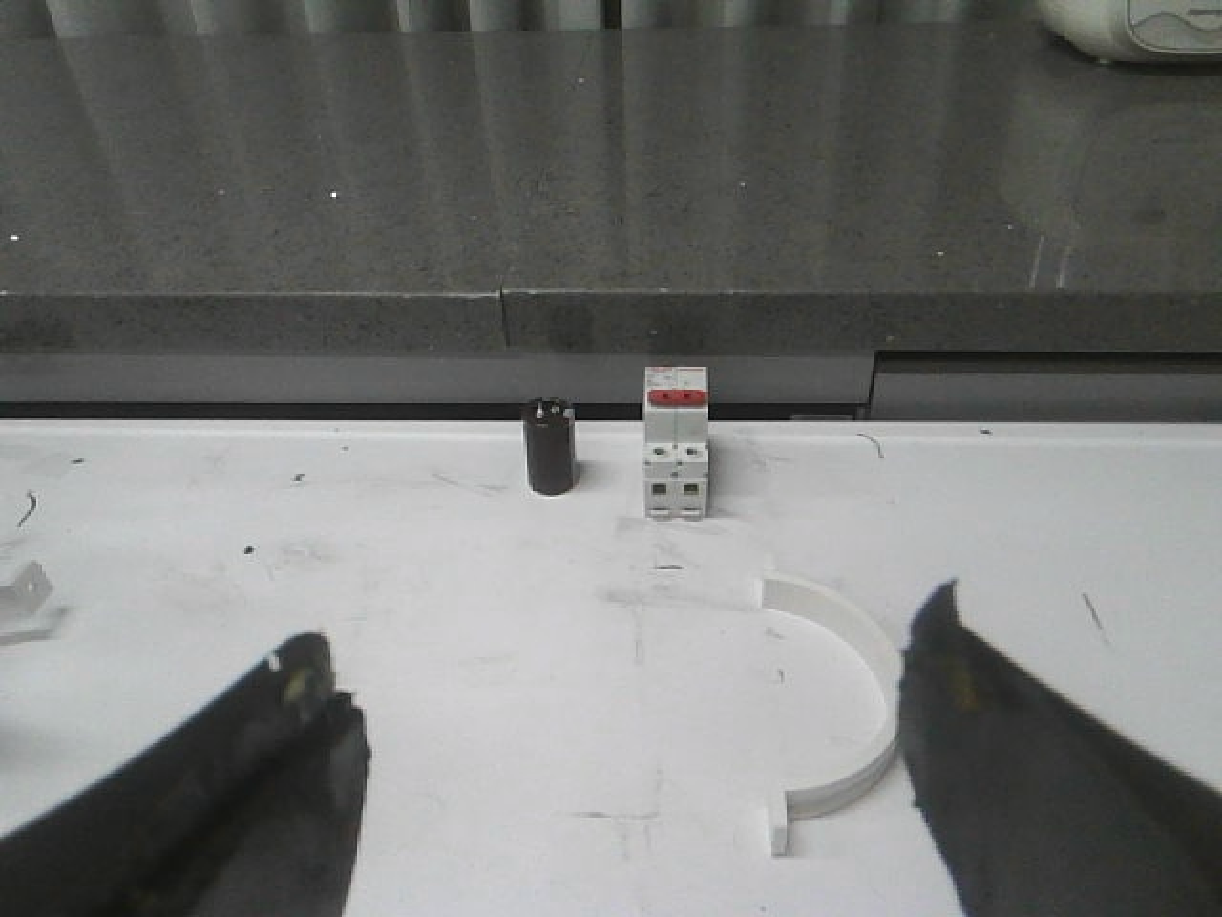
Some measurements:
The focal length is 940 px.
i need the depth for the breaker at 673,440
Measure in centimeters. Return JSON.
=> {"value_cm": 51.5}
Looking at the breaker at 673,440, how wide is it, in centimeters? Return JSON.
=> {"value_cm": 3.6}
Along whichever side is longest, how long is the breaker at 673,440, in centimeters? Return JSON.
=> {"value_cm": 8.3}
